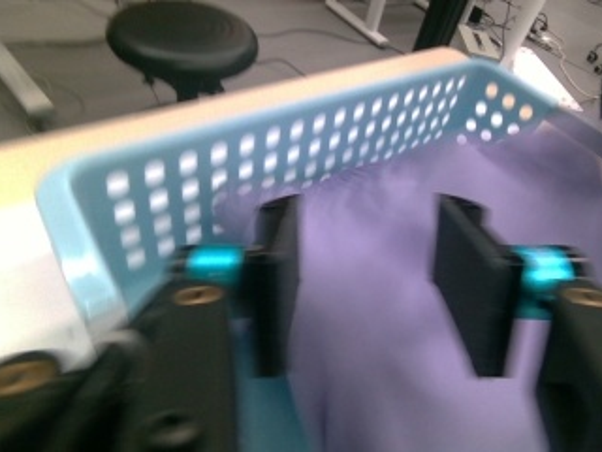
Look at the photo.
The distance from the camera to the point at (296, 127) is twenty-one centimetres.
Relative to the camera, the point at (390, 270) sits at a depth of twenty-two centimetres.
From where the picture was taken, the point at (412, 311) is about twenty centimetres away.
Along the camera's viewing axis, the point at (196, 260) is nine centimetres out.
The point at (296, 127) lies at a distance from the point at (185, 187) of about six centimetres.
A straight line from the point at (412, 311) to the point at (230, 164) would be twelve centimetres long.
